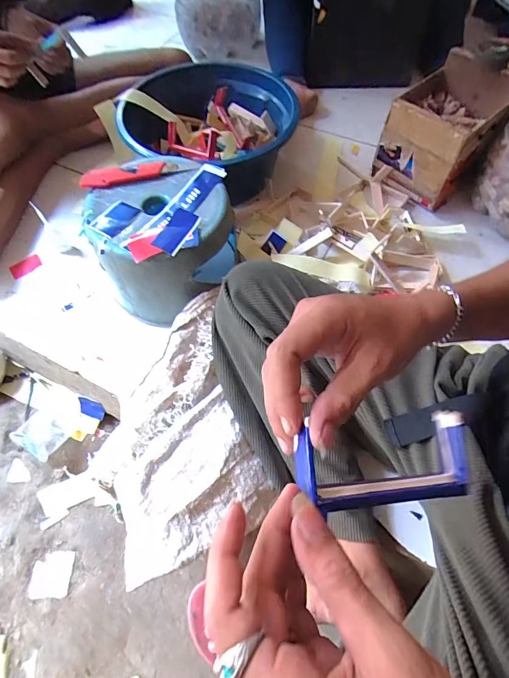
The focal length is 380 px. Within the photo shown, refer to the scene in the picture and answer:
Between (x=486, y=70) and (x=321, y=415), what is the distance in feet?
2.808

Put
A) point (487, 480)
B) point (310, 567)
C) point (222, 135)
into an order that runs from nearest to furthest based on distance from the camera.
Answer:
point (310, 567) < point (487, 480) < point (222, 135)

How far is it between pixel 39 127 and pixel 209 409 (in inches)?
28.15

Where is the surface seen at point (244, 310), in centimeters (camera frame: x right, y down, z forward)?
(-1.3, -3.6, 48.6)

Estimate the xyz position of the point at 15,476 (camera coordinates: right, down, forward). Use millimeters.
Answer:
(-404, 232, 638)

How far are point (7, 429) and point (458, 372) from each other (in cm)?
73.5

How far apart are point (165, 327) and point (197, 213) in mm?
208

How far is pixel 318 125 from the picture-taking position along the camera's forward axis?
952mm

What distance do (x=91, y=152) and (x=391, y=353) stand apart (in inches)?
35.11

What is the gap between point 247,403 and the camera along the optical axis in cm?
52.9

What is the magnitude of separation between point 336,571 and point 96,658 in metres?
0.591

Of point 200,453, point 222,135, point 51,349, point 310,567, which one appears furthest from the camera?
point 222,135

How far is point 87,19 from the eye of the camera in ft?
3.772

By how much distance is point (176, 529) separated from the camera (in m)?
0.452

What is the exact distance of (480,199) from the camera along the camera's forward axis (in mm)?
748

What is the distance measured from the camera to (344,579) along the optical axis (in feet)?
0.540

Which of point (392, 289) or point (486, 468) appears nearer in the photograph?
point (486, 468)

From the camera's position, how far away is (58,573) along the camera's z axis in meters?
0.594

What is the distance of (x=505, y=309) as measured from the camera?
306mm

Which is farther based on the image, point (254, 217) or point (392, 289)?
point (254, 217)

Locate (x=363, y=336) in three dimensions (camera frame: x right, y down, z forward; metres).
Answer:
(0.068, -0.001, 0.237)

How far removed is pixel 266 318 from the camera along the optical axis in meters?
0.487

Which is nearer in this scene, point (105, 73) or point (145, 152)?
point (145, 152)
